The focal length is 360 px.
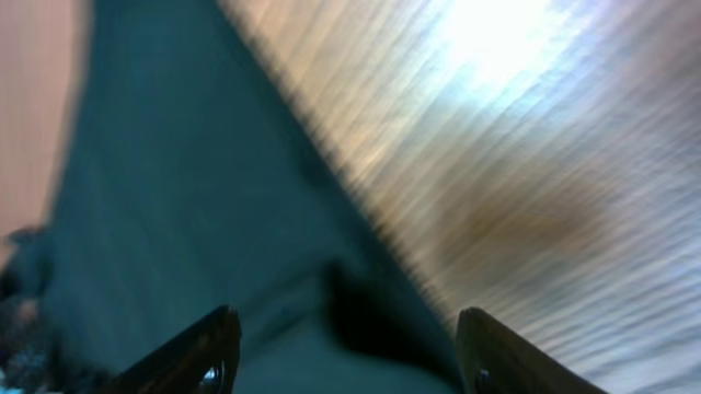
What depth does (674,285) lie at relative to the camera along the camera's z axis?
0.087 meters

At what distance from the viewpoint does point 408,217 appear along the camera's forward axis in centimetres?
12.3

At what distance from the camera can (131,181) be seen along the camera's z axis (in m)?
0.222

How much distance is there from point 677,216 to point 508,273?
0.043 metres

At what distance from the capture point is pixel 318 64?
0.122 m

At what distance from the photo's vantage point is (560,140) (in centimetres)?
9.1

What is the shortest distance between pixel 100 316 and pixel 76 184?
150 millimetres

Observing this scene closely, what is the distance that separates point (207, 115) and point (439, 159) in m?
0.110

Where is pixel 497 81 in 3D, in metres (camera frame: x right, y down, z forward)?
(0.040, -0.030, 0.094)

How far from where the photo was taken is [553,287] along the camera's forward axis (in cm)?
10.3

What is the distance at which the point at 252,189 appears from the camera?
0.531 ft

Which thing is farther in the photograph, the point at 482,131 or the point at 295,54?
the point at 295,54

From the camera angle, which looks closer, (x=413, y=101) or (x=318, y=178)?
(x=413, y=101)

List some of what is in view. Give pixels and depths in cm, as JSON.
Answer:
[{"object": "shirt", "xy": [198, 220], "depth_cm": 19.5}]

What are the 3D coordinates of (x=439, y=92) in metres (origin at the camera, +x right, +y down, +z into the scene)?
(0.027, -0.030, 0.103)

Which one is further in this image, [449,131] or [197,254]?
[197,254]

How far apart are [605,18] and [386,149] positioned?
65 mm

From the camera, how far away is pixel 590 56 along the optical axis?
3.22 inches
